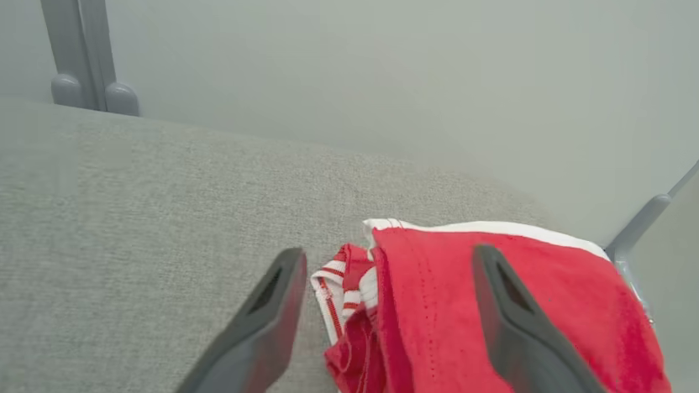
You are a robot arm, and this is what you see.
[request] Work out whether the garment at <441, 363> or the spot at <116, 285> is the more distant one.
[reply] Farther: the spot at <116, 285>
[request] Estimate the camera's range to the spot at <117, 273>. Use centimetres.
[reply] The depth is 21.5 cm.
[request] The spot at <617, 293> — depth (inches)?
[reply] 7.7 in, roughly.
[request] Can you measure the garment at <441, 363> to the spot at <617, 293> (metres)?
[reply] My estimate is 0.120 m.
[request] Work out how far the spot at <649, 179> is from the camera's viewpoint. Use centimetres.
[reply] Looks like 74.1 cm.
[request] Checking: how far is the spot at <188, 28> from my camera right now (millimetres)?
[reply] I'd say 557 mm.
